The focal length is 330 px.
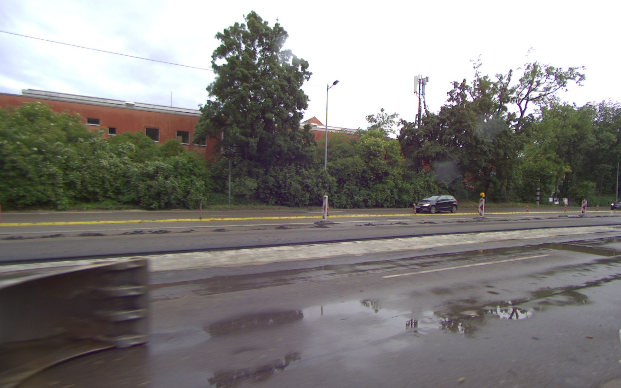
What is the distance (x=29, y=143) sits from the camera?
18.8 m

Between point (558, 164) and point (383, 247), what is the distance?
49146 millimetres

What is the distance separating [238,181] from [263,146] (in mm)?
3215

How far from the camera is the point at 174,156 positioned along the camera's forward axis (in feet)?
71.5

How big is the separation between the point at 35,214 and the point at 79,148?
5981 millimetres

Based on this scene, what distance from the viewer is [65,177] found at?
19.3 metres

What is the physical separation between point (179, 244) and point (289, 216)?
948 cm

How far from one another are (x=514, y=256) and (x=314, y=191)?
61.3 feet

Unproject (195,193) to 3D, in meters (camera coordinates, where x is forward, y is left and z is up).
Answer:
(21.78, 7.57, 0.05)

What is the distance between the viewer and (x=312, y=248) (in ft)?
29.4

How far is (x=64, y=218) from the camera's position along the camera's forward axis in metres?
14.2

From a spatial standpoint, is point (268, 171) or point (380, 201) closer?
point (268, 171)

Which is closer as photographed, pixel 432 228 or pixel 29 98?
pixel 432 228

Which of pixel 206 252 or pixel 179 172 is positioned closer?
pixel 206 252

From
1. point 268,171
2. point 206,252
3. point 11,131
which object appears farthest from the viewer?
point 268,171

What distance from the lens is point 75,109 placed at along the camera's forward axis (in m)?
26.5

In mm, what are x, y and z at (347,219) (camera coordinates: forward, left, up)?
(15888, -1780, -1203)

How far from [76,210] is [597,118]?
7012 cm

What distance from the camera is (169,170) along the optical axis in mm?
21472

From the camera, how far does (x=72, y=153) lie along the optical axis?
19966 millimetres

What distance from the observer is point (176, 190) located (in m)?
21.3

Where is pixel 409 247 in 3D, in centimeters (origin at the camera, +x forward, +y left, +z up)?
(930, -280, -147)

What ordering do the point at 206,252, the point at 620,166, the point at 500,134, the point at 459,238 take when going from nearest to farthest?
the point at 206,252 < the point at 459,238 < the point at 500,134 < the point at 620,166
